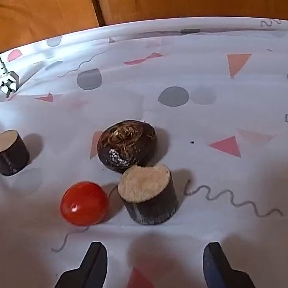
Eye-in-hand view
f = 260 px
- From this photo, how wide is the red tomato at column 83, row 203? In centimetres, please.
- 3.2 centimeters
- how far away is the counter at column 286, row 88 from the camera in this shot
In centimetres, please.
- 22.8 centimeters
